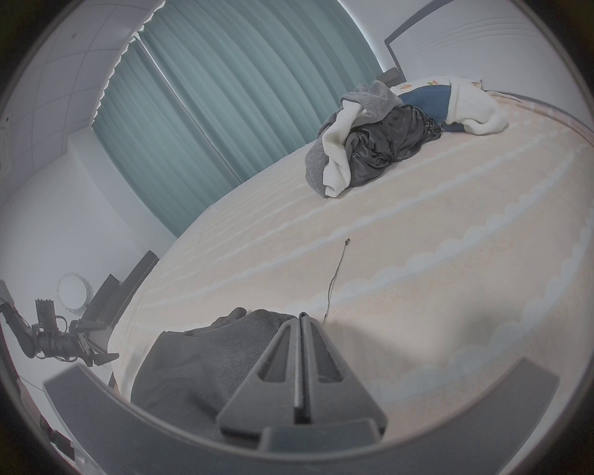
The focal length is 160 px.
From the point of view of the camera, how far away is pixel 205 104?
43.90 inches

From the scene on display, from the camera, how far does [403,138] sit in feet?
0.708

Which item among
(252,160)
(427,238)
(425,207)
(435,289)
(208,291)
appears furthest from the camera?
(252,160)

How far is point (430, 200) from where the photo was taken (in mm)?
140

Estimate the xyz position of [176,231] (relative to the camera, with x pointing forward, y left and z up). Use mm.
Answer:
(2182, 1905, 101)

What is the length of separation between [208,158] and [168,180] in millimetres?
715

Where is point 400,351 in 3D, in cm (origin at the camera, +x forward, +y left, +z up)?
(7.4, -6.2, -6.8)

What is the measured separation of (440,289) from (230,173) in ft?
6.054

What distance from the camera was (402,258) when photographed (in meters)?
0.118

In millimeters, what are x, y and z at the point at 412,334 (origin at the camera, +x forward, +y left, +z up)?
(77, -71, -60)

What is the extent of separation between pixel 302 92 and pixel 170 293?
1.596 metres

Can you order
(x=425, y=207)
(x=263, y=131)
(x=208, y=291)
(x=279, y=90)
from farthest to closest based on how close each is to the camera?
(x=263, y=131), (x=279, y=90), (x=208, y=291), (x=425, y=207)

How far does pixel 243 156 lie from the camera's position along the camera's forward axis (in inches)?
57.51

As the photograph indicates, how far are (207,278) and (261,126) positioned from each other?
1478 millimetres

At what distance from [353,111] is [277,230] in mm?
227

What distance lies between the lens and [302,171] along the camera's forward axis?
0.484m

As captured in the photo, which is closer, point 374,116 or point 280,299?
point 280,299

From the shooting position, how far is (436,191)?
0.141 metres

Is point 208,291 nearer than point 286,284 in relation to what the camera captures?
No

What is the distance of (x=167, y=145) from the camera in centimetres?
134.5

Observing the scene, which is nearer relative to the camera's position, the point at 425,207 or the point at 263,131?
the point at 425,207

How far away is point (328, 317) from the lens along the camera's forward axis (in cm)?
11.8

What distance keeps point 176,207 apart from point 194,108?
132.8 centimetres
